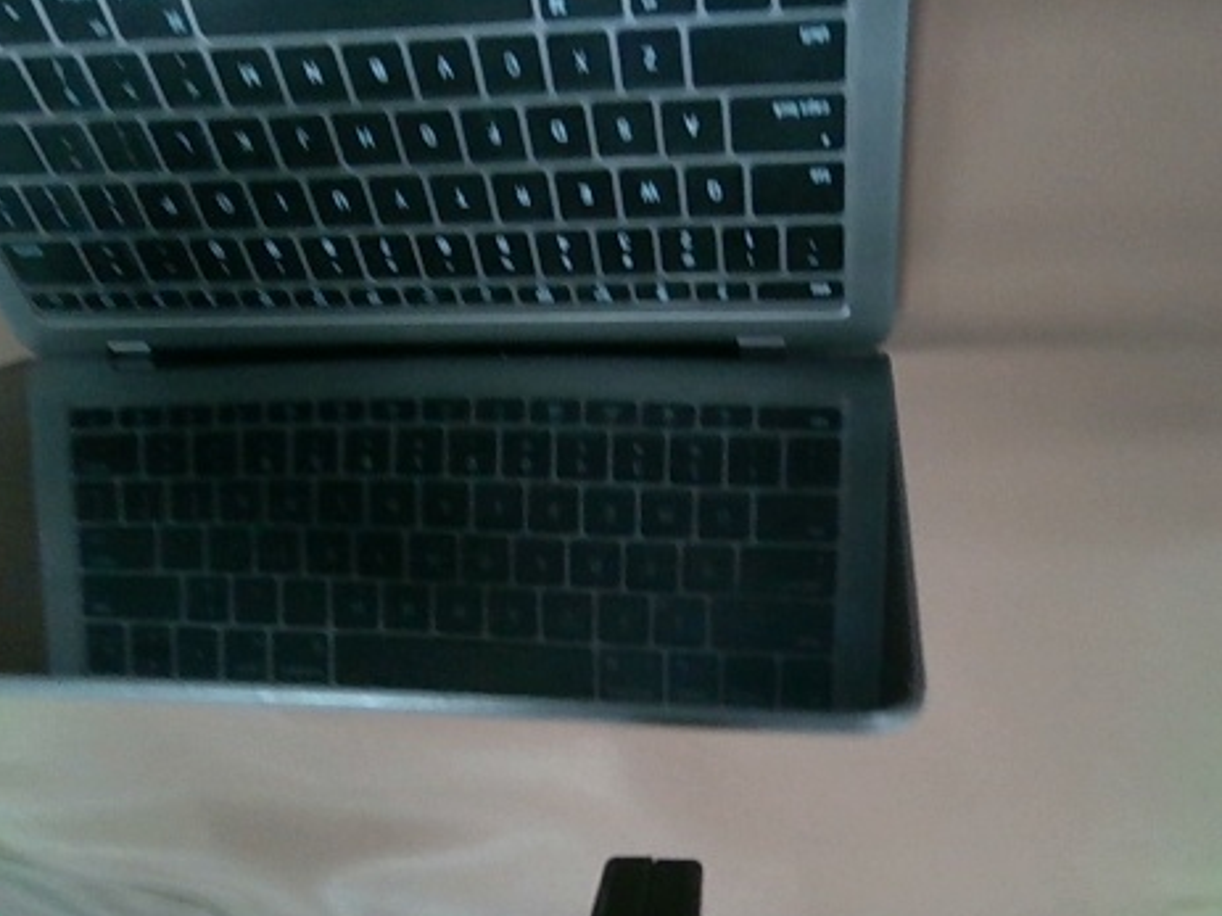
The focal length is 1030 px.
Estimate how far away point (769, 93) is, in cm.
27.1
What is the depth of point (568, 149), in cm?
28.5
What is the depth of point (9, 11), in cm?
27.4
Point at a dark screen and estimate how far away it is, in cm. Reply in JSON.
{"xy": [468, 531], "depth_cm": 23.7}
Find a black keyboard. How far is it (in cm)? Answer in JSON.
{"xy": [413, 162], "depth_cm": 29.2}
